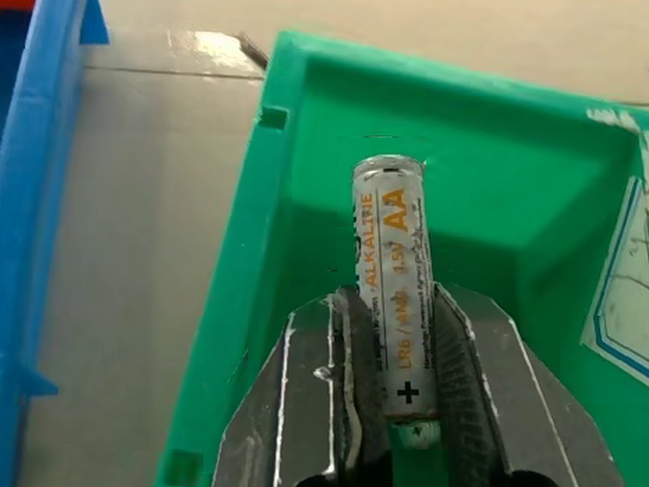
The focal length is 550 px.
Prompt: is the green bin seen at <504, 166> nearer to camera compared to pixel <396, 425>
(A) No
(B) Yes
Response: A

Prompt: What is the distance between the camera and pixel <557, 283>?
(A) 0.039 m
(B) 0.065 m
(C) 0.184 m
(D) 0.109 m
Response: C

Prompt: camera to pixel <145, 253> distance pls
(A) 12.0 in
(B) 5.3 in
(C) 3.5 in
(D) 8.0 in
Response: D

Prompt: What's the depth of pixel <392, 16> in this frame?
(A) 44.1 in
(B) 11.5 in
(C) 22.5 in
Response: B

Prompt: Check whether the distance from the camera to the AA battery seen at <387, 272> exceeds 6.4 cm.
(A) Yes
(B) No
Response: A

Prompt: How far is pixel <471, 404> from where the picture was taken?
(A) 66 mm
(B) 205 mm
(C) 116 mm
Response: A

